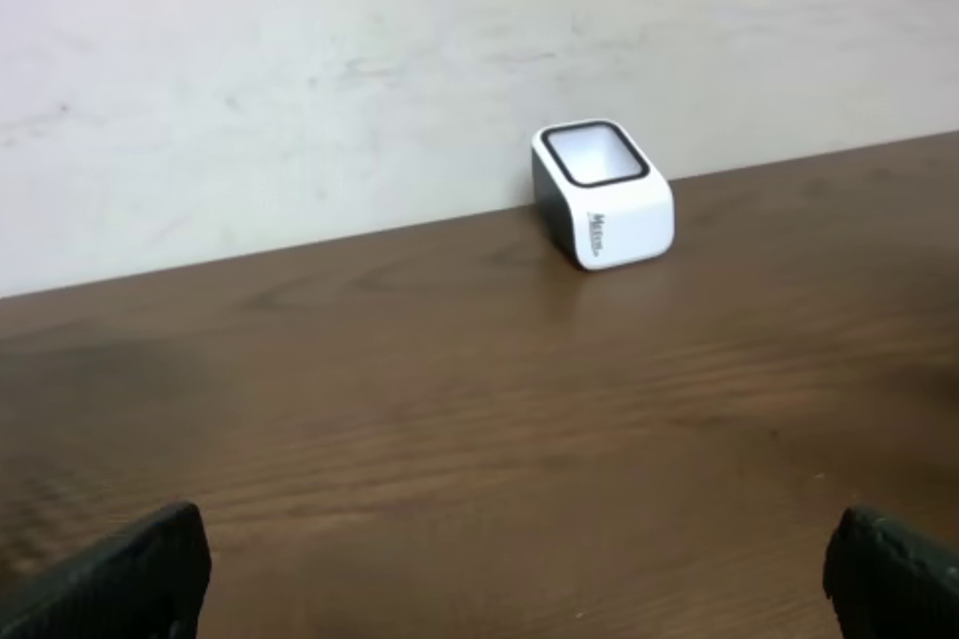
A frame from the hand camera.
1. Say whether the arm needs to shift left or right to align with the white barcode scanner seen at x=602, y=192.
right
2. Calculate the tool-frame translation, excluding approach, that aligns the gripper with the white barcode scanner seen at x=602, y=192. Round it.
7 cm to the right, 6 cm down
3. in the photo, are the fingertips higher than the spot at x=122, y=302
no
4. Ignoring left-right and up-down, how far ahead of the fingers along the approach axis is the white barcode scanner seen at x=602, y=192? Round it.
42 cm
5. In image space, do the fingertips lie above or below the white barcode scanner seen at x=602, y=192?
below
